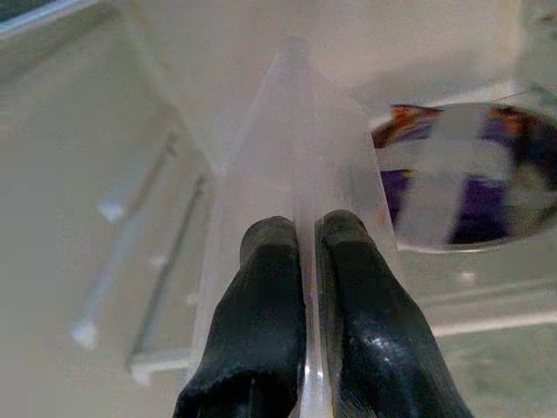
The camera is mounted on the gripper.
Point (515, 321) has a depth from the camera of 19.2 centimeters.
Between point (177, 202) and point (112, 201), the one lying at greater depth is point (177, 202).
The distance between the camera and point (130, 348) comes out to 25.6 centimeters.
The z-distance from the camera to point (127, 154) is 30.5 centimeters.
From the viewpoint of this photo, point (531, 122) is 25.9 centimeters away.
The image puts point (419, 168) at a depth of 25.2 centimeters.
